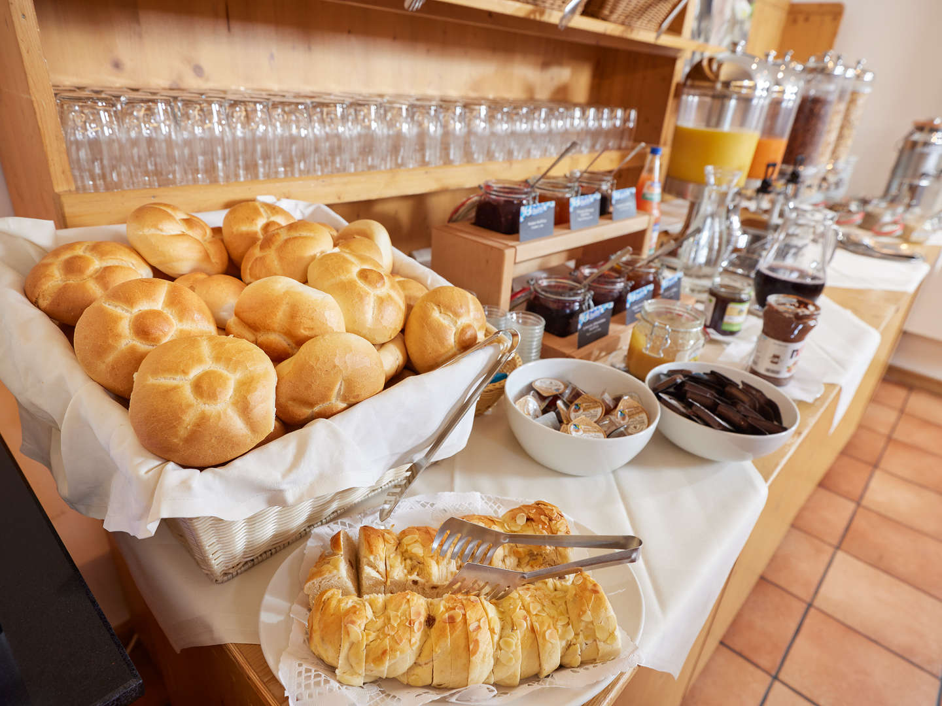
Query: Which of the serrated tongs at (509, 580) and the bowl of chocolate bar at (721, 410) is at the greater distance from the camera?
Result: the bowl of chocolate bar
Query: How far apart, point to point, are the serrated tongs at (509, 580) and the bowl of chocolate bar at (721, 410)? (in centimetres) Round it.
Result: 39 cm
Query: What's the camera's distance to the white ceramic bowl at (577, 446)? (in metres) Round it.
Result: 0.73 m
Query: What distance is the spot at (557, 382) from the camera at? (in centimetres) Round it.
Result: 86 cm
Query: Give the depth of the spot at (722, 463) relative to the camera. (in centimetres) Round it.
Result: 82 cm
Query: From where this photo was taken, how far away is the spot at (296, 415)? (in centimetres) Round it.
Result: 59 cm
